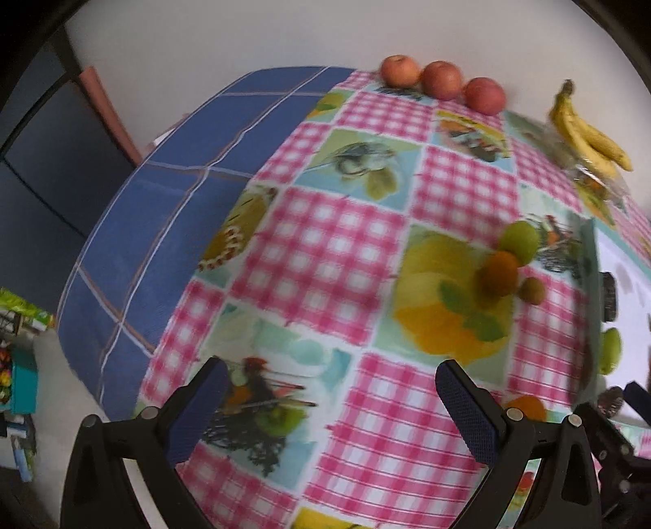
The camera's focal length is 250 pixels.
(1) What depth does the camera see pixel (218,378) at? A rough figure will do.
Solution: Roughly 4 in from the viewpoint.
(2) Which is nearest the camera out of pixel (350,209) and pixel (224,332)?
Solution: I'd say pixel (224,332).
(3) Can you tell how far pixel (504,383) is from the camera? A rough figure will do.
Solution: Maybe 6 in.
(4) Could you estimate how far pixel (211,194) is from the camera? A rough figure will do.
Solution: 10 in or so.
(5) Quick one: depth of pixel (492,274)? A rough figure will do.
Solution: It's roughly 6 in from the lens.
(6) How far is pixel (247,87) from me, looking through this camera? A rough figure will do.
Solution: 15 in, roughly.
